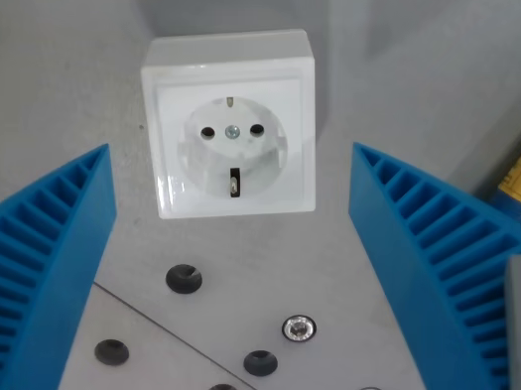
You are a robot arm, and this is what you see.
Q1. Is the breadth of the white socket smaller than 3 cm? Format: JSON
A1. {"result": false}

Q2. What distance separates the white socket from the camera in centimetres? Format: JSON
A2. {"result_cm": 21.2}

